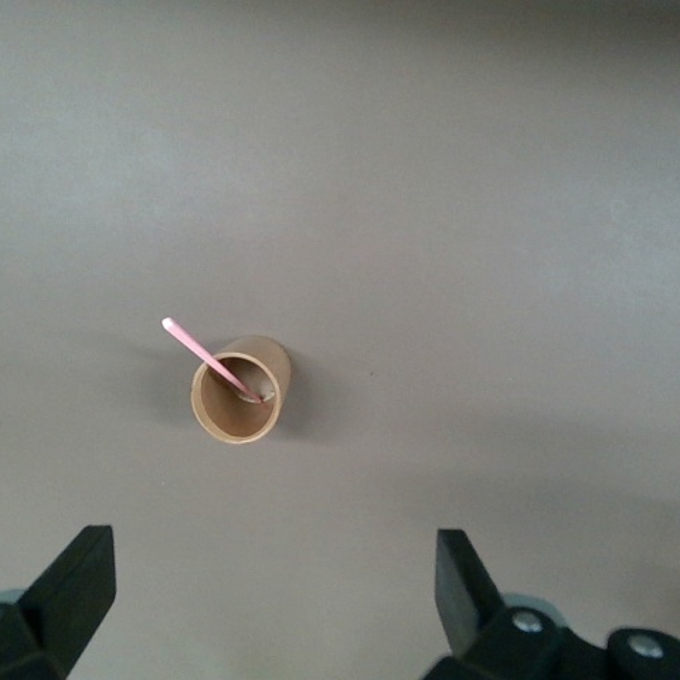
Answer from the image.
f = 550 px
[request] How close are the fingertips to the tan cup, distance-wise?
1. 13.4cm 2. 35.3cm 3. 21.8cm 4. 8.3cm
[reply] 2
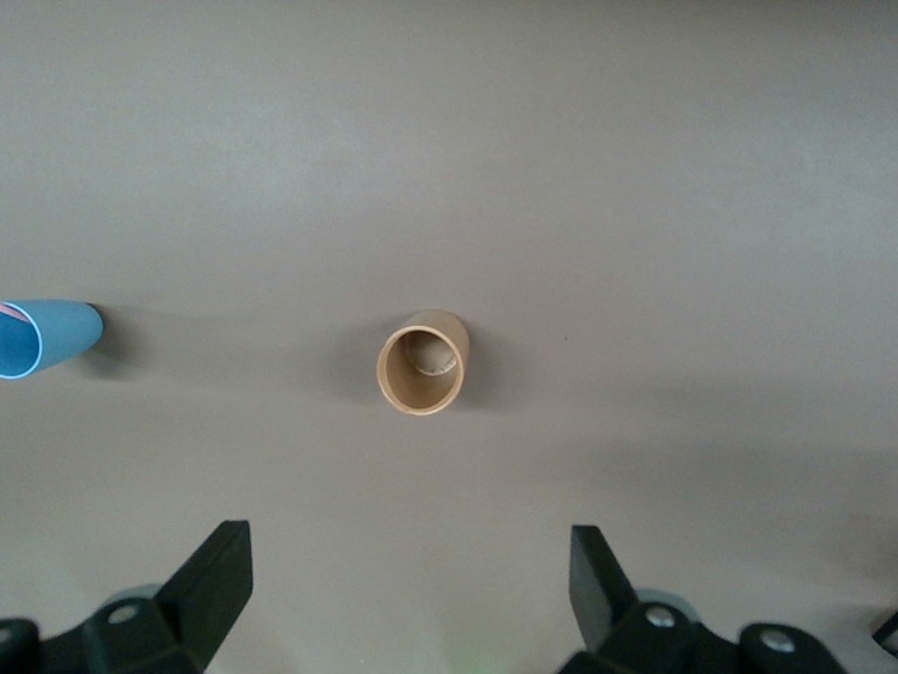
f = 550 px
[request] How close are the fingertips to the tan cup, distance-wise?
1. 371.5cm 2. 44.0cm 3. 182.5cm 4. 89.6cm
[reply] 2
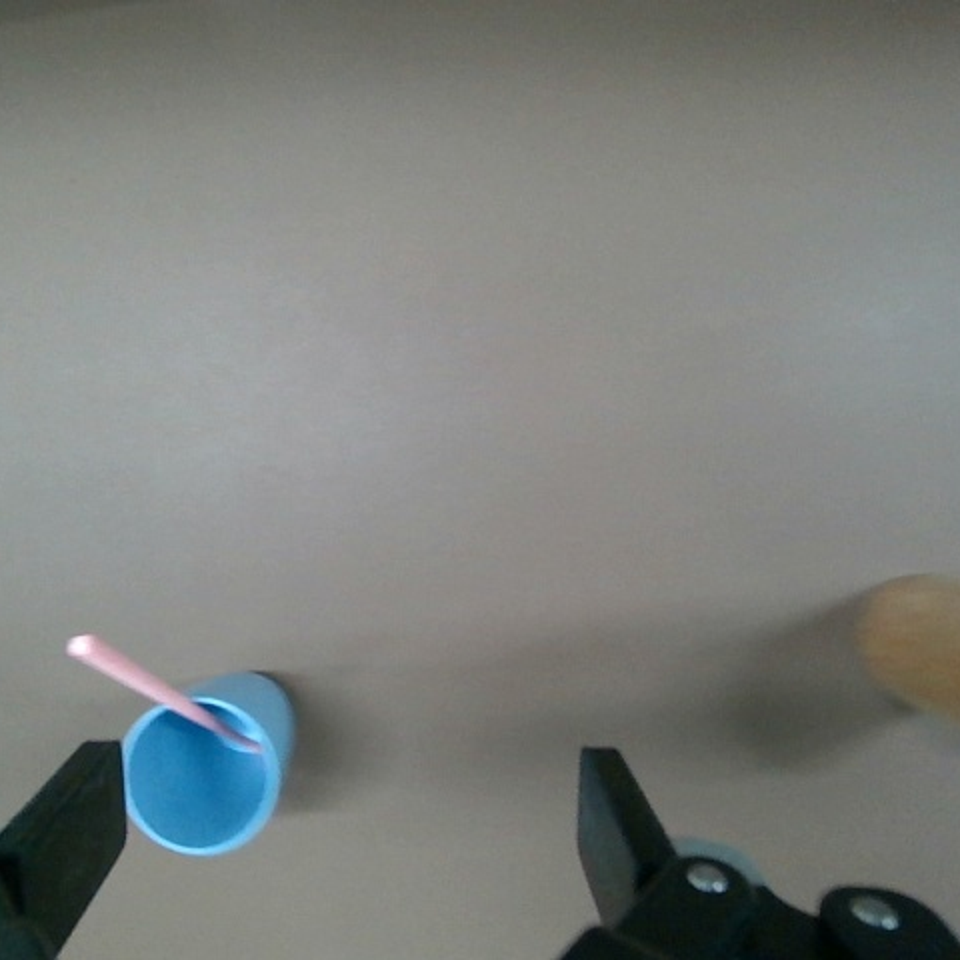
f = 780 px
[request] How close are the fingertips to the tan cup at pixel (955, 649), distance-wise?
1. 55.9cm 2. 37.3cm 3. 24.9cm 4. 83.8cm
[reply] 2
